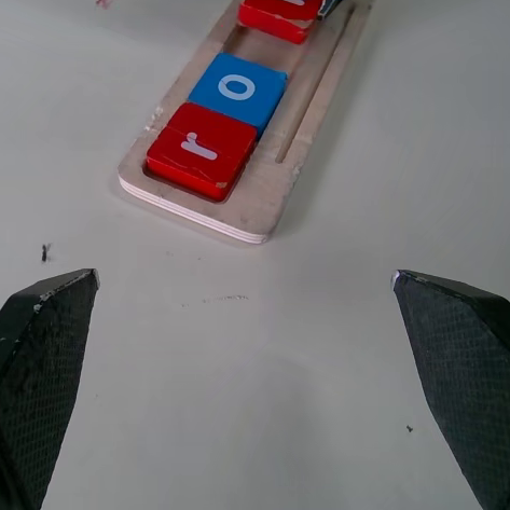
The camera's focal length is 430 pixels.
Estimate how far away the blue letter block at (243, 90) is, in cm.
17.1
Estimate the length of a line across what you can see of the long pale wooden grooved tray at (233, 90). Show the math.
True size ~ 5.8 cm
Edges: (184, 68), (319, 128)
Size in pixels = sqrt((319 - 184)**2 + (128 - 68)**2) = 148 px
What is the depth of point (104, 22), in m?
0.19
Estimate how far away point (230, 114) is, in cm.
15.8
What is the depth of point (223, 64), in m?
0.17
